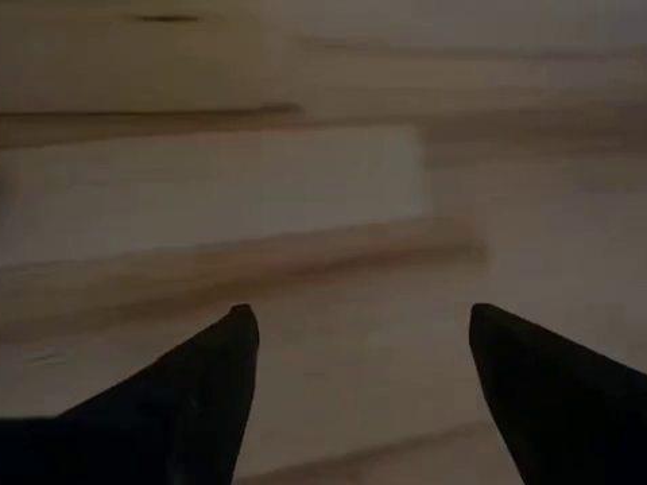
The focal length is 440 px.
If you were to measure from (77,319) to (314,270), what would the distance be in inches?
3.62

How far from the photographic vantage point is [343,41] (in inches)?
7.47

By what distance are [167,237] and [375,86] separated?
0.357 ft

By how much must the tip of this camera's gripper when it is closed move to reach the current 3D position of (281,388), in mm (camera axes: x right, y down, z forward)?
(-28, 39, 67)

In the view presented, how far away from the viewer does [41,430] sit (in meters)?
0.036

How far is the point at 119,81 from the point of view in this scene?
0.170 metres

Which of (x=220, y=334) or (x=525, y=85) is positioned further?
(x=525, y=85)

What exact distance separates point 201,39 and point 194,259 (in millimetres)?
89

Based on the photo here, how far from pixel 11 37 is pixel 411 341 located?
0.197 meters

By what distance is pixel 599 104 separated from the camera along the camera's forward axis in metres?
0.216

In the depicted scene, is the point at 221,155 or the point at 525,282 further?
the point at 525,282

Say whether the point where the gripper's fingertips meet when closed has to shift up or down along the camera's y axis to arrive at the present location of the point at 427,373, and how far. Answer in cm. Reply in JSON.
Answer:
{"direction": "down", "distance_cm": 3.7}

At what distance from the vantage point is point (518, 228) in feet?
0.666

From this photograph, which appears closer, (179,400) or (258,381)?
(179,400)

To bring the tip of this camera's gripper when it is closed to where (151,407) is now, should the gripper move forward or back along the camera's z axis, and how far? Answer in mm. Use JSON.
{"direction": "back", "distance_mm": 52}

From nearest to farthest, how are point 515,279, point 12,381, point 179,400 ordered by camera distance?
point 179,400, point 12,381, point 515,279

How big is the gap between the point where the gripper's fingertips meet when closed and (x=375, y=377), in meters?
0.085

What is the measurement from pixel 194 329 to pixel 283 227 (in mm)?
54

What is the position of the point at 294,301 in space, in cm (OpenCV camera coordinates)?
(-1.2, 2.4, 18.0)

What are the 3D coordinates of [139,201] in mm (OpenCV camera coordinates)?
(-71, -16, 169)

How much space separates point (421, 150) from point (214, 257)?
0.101 m

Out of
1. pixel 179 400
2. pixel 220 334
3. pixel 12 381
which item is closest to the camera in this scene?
pixel 179 400

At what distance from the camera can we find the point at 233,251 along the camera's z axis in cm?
17.6

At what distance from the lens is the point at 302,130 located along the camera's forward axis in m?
0.184

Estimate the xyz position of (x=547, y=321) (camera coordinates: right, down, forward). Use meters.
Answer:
(0.106, 0.037, 0.204)

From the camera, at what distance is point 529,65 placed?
20.9 centimetres

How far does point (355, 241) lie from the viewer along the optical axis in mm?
186
